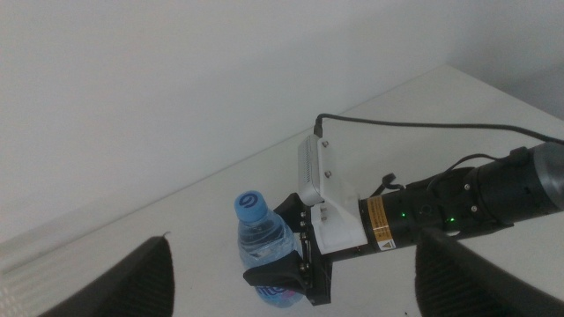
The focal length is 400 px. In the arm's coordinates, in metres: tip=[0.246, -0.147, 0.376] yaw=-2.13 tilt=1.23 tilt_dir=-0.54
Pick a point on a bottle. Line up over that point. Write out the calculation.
Bottle: at (263, 237)
Going straight down, the gripper lands: below the picture
Offset right in the picture: about -0.038 m
Offset up in the picture: about 0.176 m
Picture right, in the arm's axes = (cos(yaw), sin(yaw)) = (cos(-2.13), sin(-2.13)) = (-0.531, -0.848)
Picture up, in the arm's axes = (-sin(yaw), cos(yaw)) = (0.848, -0.531)
Move = offset right * picture right + offset up * picture up = -0.038 * (-0.531, -0.848) + 0.176 * (0.848, -0.531) = (0.169, -0.061) m
Goal = tip + move = (0.246, -0.147) + (0.169, -0.061) = (0.415, -0.208) m
Distance to move = sqrt(0.169^2 + (-0.061)^2) = 0.180 m
Lined up already (within 0.02 m)? 0.180 >= 0.02, so no
